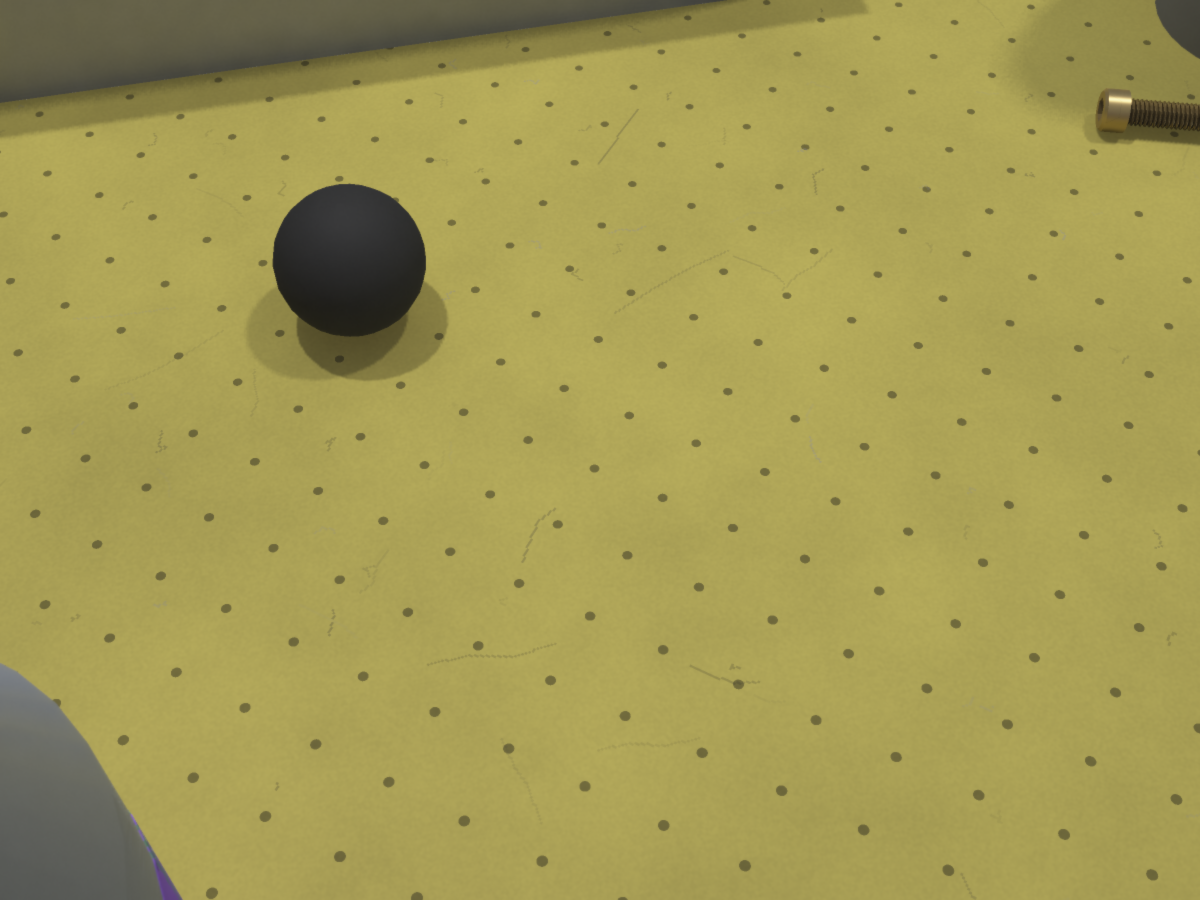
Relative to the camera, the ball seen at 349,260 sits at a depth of 27.8 centimetres.
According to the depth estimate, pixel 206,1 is 33.3 centimetres from the camera.
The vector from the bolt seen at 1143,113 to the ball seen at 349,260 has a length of 17.6 centimetres.
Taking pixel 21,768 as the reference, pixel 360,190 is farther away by 16.6 centimetres.
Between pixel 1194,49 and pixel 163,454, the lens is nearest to pixel 163,454.
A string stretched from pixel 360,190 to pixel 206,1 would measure 7.9 centimetres.
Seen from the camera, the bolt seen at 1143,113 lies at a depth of 33.1 centimetres.
